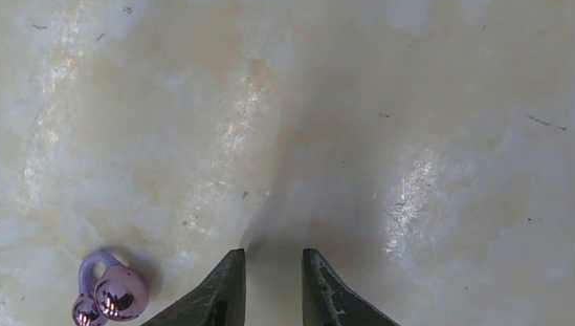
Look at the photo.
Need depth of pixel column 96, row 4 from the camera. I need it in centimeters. 14.1 cm.
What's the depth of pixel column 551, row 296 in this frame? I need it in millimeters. 144 mm.
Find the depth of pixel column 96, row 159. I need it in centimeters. 15.1 cm.
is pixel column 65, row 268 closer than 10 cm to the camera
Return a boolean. False
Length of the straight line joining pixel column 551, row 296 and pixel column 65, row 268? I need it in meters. 0.167 m.
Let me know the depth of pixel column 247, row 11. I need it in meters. 0.137 m.
